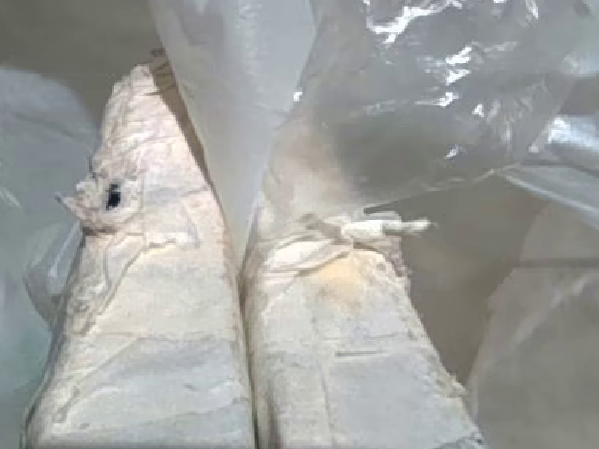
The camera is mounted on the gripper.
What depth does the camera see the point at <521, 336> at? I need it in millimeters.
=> 765 mm
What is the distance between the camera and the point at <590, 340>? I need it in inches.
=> 30.3 in
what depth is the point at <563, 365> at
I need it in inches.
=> 30.0 in
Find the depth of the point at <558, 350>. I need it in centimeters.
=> 76.4 cm
